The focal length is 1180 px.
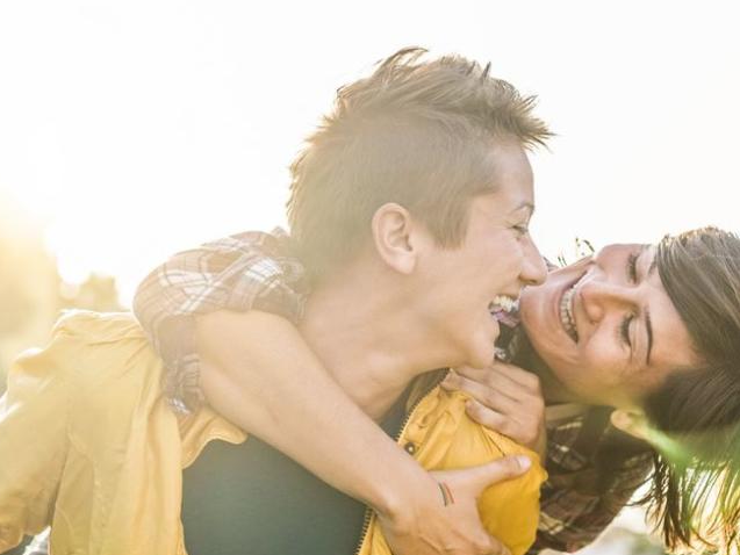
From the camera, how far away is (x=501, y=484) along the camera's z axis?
2.01 meters

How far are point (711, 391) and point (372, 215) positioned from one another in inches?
30.1

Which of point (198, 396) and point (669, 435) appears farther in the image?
point (669, 435)

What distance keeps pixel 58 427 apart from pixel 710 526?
4.24ft

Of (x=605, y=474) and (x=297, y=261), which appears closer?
(x=297, y=261)

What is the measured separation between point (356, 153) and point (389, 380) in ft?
1.30

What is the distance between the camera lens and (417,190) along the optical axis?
198 centimetres

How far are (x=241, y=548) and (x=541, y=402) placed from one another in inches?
24.6

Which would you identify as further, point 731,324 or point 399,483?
point 731,324

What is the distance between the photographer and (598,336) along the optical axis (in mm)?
2158

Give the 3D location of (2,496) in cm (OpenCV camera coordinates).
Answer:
(-59, 35, 189)

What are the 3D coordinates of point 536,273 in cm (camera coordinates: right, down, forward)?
(28, -1, 198)

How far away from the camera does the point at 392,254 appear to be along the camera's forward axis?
6.44ft

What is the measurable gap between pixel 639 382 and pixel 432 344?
1.68ft

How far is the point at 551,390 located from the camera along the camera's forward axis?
93.7 inches

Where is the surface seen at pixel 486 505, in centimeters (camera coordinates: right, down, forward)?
(20, 39, 202)

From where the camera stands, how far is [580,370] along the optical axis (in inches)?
87.4

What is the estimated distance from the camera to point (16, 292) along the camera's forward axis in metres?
18.9

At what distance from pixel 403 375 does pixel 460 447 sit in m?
0.17

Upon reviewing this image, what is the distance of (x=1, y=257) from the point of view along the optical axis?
64.3 ft

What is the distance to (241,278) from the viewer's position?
1.97 m
